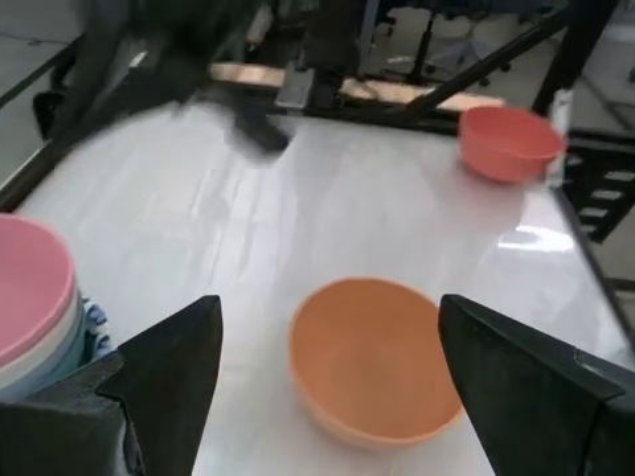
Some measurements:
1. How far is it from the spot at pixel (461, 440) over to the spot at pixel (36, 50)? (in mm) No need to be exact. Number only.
3660
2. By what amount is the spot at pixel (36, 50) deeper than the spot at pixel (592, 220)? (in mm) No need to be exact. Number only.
2003
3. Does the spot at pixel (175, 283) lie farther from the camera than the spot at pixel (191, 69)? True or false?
true
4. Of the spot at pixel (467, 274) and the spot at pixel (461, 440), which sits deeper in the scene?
spot at pixel (467, 274)
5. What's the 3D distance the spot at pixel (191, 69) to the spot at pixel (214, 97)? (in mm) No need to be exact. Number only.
20
